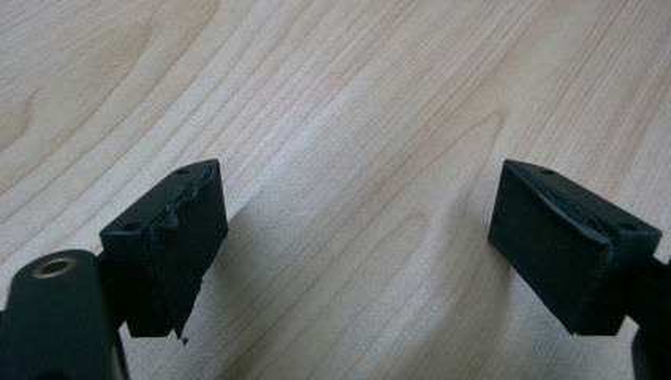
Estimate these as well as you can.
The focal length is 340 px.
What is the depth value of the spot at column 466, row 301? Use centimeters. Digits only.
9.3
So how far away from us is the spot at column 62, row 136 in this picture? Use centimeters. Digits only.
11.3
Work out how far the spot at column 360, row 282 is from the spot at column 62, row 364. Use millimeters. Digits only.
66
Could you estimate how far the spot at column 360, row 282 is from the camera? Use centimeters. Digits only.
9.5
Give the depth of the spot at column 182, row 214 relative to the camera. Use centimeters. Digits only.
7.1
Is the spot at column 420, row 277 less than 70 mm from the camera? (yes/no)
No
